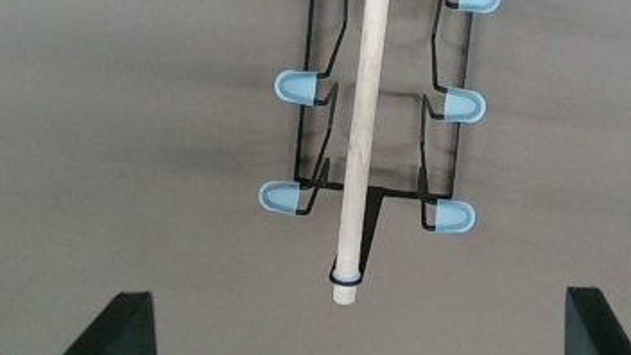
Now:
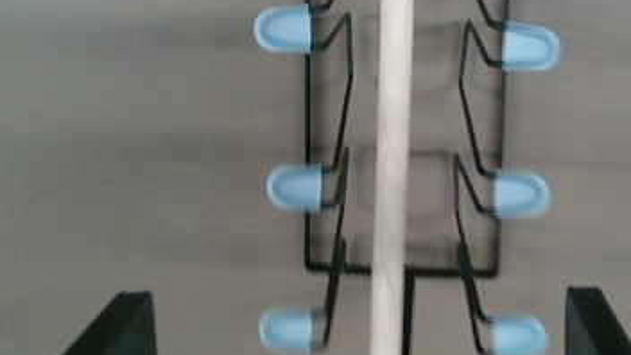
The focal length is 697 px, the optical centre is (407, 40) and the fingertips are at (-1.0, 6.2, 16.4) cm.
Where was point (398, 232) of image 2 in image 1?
[369, 121]
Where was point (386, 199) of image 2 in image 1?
[362, 93]
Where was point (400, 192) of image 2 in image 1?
[373, 89]
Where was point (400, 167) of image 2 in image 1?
[375, 70]
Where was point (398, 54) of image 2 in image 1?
out of view
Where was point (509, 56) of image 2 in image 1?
[463, 0]
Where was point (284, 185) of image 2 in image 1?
[287, 84]
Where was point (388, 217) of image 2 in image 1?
[362, 106]
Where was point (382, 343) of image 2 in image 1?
[350, 201]
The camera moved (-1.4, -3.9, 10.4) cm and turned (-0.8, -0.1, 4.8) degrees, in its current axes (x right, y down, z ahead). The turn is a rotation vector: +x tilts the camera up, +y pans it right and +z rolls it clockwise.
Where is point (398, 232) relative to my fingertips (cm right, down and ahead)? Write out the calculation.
In image 1: (369, 121)
Lens distortion: small
Corrected for the turn = (369, 121) rotated by (0.8, 0.1, -4.8) degrees = (377, 114)
Shift in y = 114 - 232 = -118 px
Pixels from centre = 114 - 40 = 74 px
Depth = (focal length · move down - pixels from centre · move ahead) / shift = (697 · (-3.9) - 74 · 10.4) / (-118) = (-2718.3 - 769.6) / (-118) = -3487.9 / (-118) = 29.6 cm
Right of the camera = (x - centre x) · depth / focal length = (398 - 407) · 29.6 / 697 = -0.4 cm
Down from the camera = (y - centre y) · depth / focal length = (232 - 40) · 29.6 / 697 = 8.2 cm
From the fingertips = (right, down, depth) - fingertips = (-0.4, 8.2, 29.6) - (-1.0, 6.2, 16.4) = (0.6, 2.0, 13.2) cm
Would closing now pinch that exact spot? no
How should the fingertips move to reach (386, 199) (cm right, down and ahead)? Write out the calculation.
In image 1: (362, 93)
Lens distortion: small
Corrected for the turn = (362, 93) rotated by (0.8, 0.1, -4.8) degrees = (367, 87)
Shift in y = 87 - 199 = -112 px
Pixels from centre = 87 - 40 = 47 px
Depth = (focal length · move down - pixels from centre · move ahead) / shift = (697 · (-3.9) - 47 · 10.4) / (-112) = (-2718.3 - 488.8) / (-112) = -3207.1 / (-112) = 28.6 cm
Right of the camera = (x - centre x) · depth / focal length = (386 - 407) · 28.6 / 697 = -0.9 cm
Down from the camera = (y - centre y) · depth / focal length = (199 - 40) · 28.6 / 697 = 6.5 cm
From the fingertips = (right, down, depth) - fingertips = (-0.9, 6.5, 28.6) - (-1.0, 6.2, 16.4) = (0.1, 0.3, 12.2) cm
Would closing now pinch that exact spot? no
